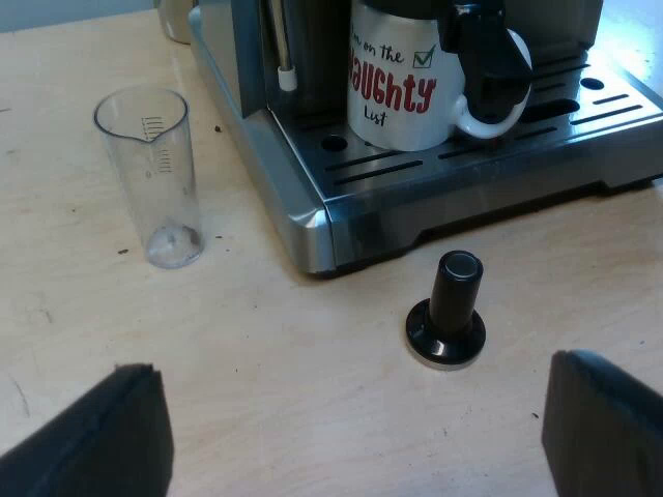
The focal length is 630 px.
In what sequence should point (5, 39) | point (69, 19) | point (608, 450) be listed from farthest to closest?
point (69, 19) → point (5, 39) → point (608, 450)

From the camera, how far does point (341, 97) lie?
471mm

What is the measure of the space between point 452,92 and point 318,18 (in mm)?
104

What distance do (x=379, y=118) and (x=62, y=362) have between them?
249 millimetres

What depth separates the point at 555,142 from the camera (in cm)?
44.7

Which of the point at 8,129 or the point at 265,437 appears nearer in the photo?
the point at 265,437

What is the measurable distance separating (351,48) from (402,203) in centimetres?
10.5

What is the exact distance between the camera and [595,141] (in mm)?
451

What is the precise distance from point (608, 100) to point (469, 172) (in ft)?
0.481

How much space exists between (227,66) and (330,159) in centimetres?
12.0

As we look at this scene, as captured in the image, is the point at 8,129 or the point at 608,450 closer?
the point at 608,450

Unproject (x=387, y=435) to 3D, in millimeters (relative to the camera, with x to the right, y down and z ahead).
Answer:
(27, 95, 351)

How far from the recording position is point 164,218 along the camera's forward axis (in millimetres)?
392

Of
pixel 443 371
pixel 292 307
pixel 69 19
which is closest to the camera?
pixel 443 371

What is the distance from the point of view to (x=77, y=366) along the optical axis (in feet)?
1.228

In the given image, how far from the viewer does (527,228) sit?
1.534 ft

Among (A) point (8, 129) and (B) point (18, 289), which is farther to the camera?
(A) point (8, 129)

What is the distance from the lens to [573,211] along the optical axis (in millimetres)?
482

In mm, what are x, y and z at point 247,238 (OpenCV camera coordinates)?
(-66, -18, 449)

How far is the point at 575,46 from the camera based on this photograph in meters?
0.536

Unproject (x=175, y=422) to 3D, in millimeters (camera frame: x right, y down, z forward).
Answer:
(-92, 89, 352)

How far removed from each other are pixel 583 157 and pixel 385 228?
0.158 m

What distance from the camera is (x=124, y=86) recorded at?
22.50 inches
